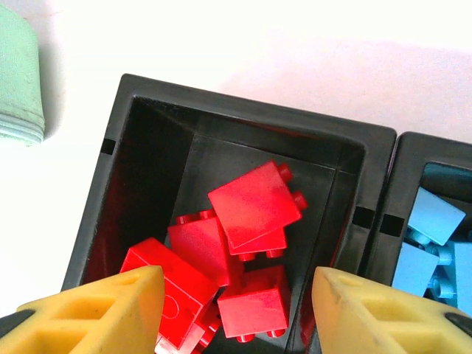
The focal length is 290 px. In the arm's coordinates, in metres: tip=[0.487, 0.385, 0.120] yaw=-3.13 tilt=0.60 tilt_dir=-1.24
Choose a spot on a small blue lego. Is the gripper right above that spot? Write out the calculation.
Small blue lego: at (435, 219)
Where the gripper would land: (261, 252)
Error right in the picture ~ 0.083 m
Error up in the picture ~ 0.018 m
Picture right, in the arm's axes = (cos(yaw), sin(yaw)) = (cos(-3.13), sin(-3.13)) = (-1.000, -0.012)
Picture up, in the arm's axes = (-sin(yaw), cos(yaw)) = (0.012, -1.000)
Move = error right * picture right + error up * picture up = 0.083 * (-1.000, -0.012) + 0.018 * (0.012, -1.000) = (-0.083, -0.019) m
Goal = tip + move = (0.487, 0.385) + (-0.083, -0.019) = (0.404, 0.366) m
Length of the move = sqrt((-0.083)**2 + (-0.019)**2) = 0.085 m
Lined up (within 0.02 m)? 0.085 >= 0.02, so no
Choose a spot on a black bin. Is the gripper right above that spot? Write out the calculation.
Black bin: at (178, 141)
Where the gripper would land: (261, 252)
Error right in the picture ~ -0.055 m
Error up in the picture ~ 0.065 m
Picture right, in the arm's axes = (cos(yaw), sin(yaw)) = (cos(-3.13), sin(-3.13)) = (-1.000, -0.012)
Picture up, in the arm's axes = (-sin(yaw), cos(yaw)) = (0.012, -1.000)
Move = error right * picture right + error up * picture up = -0.055 * (-1.000, -0.012) + 0.065 * (0.012, -1.000) = (0.056, -0.064) m
Goal = tip + move = (0.487, 0.385) + (0.056, -0.064) = (0.543, 0.321) m
Length of the move = sqrt(0.056**2 + (-0.064)**2) = 0.085 m
Lined up (within 0.02 m)? 0.085 >= 0.02, so no
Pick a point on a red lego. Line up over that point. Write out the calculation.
Red lego: at (253, 309)
Where the gripper would land: (261, 252)
Error right in the picture ~ -0.003 m
Error up in the picture ~ -0.025 m
Picture right, in the arm's axes = (cos(yaw), sin(yaw)) = (cos(-3.13), sin(-3.13)) = (-1.000, -0.012)
Picture up, in the arm's axes = (-sin(yaw), cos(yaw)) = (0.012, -1.000)
Move = error right * picture right + error up * picture up = -0.003 * (-1.000, -0.012) + (-0.025) * (0.012, -1.000) = (0.003, 0.025) m
Goal = tip + move = (0.487, 0.385) + (0.003, 0.025) = (0.490, 0.410) m
Length of the move = sqrt(0.003**2 + 0.025**2) = 0.025 m
Lined up to begin with (within 0.02 m)? 0.025 >= 0.02, so no
